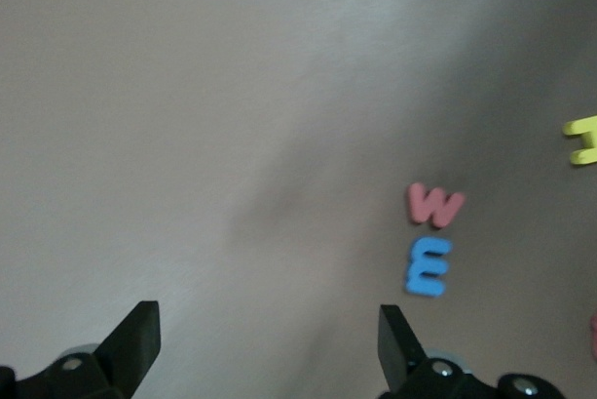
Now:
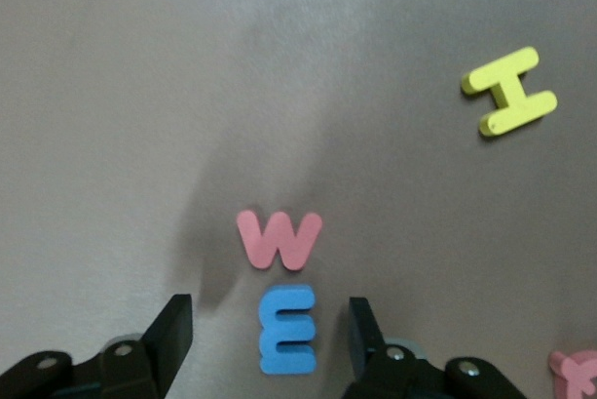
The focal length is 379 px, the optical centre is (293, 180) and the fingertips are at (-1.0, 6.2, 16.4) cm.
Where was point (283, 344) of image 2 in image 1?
[424, 274]
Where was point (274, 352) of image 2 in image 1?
[417, 279]
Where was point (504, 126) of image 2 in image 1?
[590, 159]
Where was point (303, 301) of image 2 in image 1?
[442, 249]
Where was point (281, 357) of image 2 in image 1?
[421, 283]
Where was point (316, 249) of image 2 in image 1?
[457, 216]
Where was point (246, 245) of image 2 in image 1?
[412, 206]
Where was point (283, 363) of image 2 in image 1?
[421, 287]
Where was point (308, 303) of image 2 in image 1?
[445, 250]
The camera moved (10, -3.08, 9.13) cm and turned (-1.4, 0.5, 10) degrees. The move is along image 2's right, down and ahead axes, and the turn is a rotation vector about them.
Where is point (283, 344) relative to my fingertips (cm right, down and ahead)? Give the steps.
In image 1: (424, 274)
Lens distortion: small
With the camera's turn undone = (424, 274) rotated by (1.4, -0.5, -10) degrees = (433, 240)
Disparity in x = 433 - 283 = 150 px
Pixels from centre = 433 - 293 = 140 px
Depth = (focal length * move right - pixels from centre * move ahead) / disparity = (379 * 10 - 140 * 9.13) / 150 = (3790 - 1278.2) / 150 = 2511.8 / 150 = 16.7 cm
Right of the camera = (x - centre x) * depth / focal length = (283 - 293) * 16.7 / 379 = -0.4 cm
Down from the camera = (y - centre y) * depth / focal length = (344 - 180) * 16.7 / 379 = 7.2 cm
Offset = (right, down, depth) - fingertips = (-0.4, 7.2, 16.7) - (-1.0, 6.2, 16.4) = (0.6, 1.0, 0.3) cm
Between the fingers? maybe
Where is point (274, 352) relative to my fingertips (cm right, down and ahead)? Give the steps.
In image 1: (417, 279)
Lens distortion: small
With the camera's turn undone = (417, 279) rotated by (1.4, -0.5, -10) degrees = (427, 246)
Disparity in x = 427 - 274 = 153 px
Pixels from centre = 427 - 293 = 134 px
Depth = (focal length * move right - pixels from centre * move ahead) / disparity = (379 * 10 - 134 * 9.13) / 153 = (3790 - 1223.42) / 153 = 2566.58 / 153 = 16.8 cm
Right of the camera = (x - centre x) * depth / focal length = (274 - 293) * 16.8 / 379 = -0.8 cm
Down from the camera = (y - centre y) * depth / focal length = (352 - 180) * 16.8 / 379 = 7.6 cm
Offset = (right, down, depth) - fingertips = (-0.8, 7.6, 16.8) - (-1.0, 6.2, 16.4) = (0.2, 1.4, 0.4) cm
Between the fingers? maybe
